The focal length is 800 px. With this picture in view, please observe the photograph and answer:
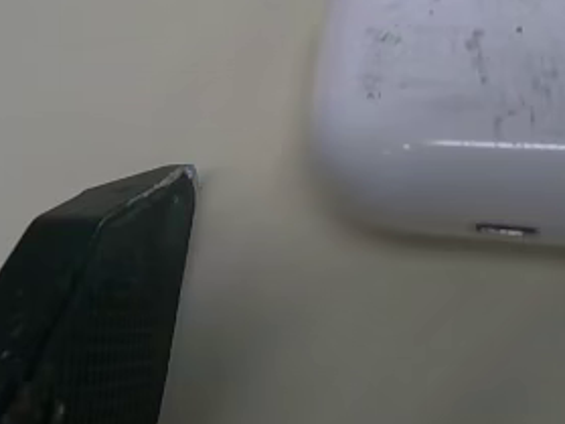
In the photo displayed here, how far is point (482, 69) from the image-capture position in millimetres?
88

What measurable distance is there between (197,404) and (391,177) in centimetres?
3.4

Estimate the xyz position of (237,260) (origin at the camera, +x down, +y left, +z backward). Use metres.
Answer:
(0.006, 0.005, -0.102)

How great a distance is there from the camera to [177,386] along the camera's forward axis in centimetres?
9.5

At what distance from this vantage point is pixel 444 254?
0.099m

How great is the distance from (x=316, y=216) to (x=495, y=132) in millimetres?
28

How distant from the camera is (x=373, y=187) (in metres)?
0.089

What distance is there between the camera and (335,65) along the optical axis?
0.301 feet

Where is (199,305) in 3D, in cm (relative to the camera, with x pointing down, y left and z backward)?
(1.1, 1.0, -10.0)

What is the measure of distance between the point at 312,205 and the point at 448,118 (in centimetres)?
2.5

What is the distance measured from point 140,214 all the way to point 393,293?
3.3cm

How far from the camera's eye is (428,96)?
8.7 cm

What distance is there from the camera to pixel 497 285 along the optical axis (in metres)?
0.097

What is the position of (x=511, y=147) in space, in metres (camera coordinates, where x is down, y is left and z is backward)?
(-0.007, -0.025, -0.084)

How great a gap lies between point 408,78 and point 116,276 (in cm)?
3.8

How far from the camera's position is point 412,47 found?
90 mm

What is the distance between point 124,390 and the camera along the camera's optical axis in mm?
79

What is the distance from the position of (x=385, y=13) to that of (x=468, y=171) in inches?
0.89
